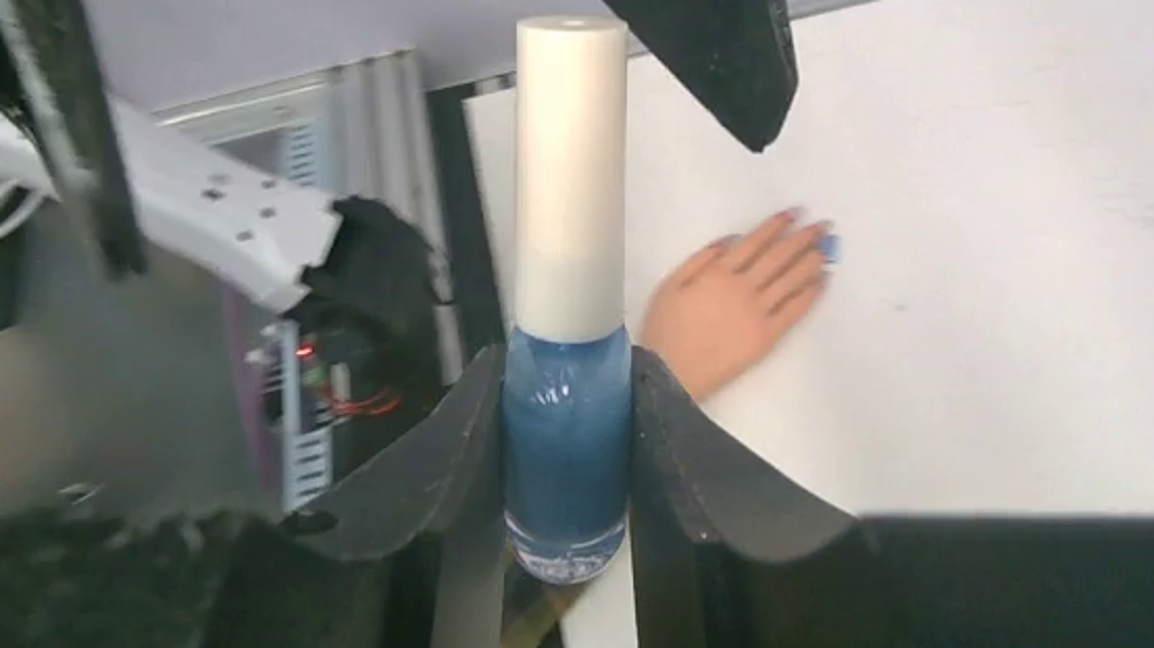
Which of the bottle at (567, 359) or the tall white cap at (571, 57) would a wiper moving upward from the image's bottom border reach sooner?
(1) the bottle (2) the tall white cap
(1) the bottle
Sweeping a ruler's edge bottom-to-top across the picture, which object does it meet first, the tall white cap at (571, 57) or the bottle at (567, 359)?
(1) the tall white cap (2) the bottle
(2) the bottle
